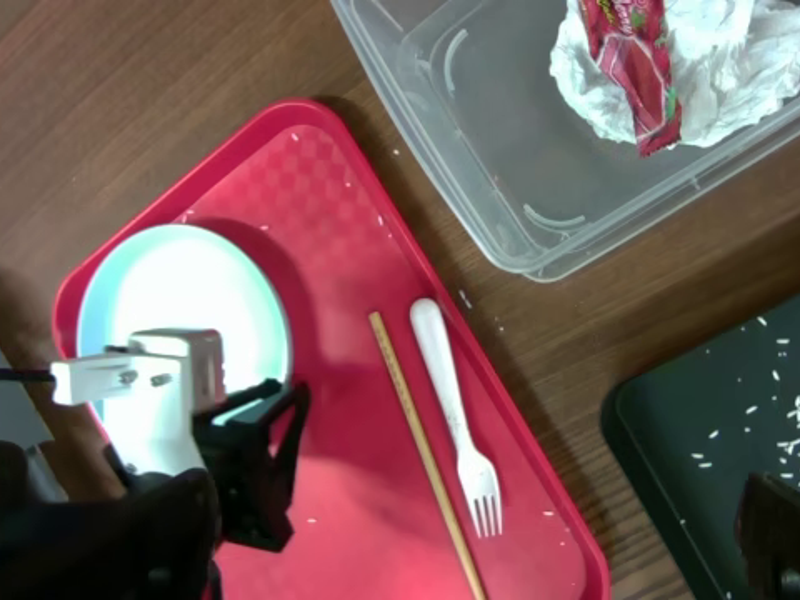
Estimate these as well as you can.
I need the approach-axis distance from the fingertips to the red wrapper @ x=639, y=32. 25.8 cm.
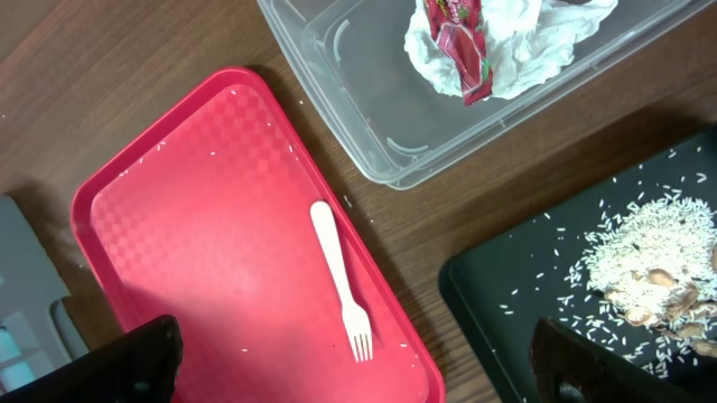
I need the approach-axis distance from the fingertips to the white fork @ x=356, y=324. 20.3 cm.
